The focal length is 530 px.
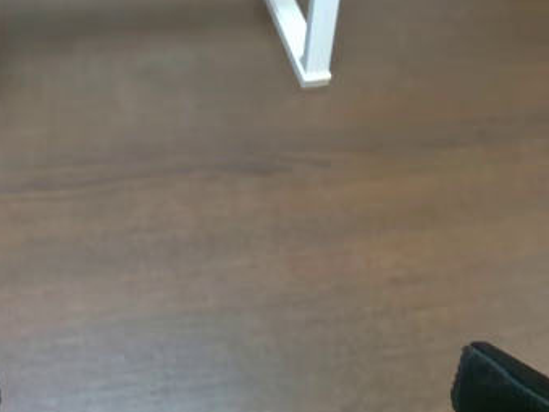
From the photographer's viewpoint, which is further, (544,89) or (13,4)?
(544,89)

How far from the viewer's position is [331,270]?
372mm

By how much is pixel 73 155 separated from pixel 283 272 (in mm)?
181

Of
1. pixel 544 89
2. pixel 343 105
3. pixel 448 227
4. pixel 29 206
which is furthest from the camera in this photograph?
pixel 544 89

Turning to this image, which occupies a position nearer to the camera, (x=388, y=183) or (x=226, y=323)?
(x=226, y=323)

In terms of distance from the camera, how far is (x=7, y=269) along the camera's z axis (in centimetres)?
33.6

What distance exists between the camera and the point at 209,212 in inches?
15.05

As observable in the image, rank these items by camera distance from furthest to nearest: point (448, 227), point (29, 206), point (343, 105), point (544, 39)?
point (544, 39) → point (343, 105) → point (448, 227) → point (29, 206)

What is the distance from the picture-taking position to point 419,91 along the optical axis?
0.48 meters

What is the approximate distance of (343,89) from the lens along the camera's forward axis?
1.540 ft

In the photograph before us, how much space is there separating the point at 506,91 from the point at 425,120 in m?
0.09

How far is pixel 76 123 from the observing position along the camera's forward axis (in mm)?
408

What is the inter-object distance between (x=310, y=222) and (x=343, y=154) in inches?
2.81

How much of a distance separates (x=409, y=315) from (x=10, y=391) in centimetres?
25.3

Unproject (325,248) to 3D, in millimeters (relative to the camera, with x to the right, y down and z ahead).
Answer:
(35, 29, 381)

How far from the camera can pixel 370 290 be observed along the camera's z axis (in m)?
0.37

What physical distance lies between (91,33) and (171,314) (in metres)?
0.28

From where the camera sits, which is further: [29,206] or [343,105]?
[343,105]

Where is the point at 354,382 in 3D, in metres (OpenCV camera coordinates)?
(0.048, 0.108, 0.333)

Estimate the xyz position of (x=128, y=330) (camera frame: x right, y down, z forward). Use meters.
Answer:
(-0.092, 0.078, 0.328)

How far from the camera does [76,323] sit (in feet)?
1.06

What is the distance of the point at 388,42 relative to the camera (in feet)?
1.68

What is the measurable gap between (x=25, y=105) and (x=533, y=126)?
16.93 inches
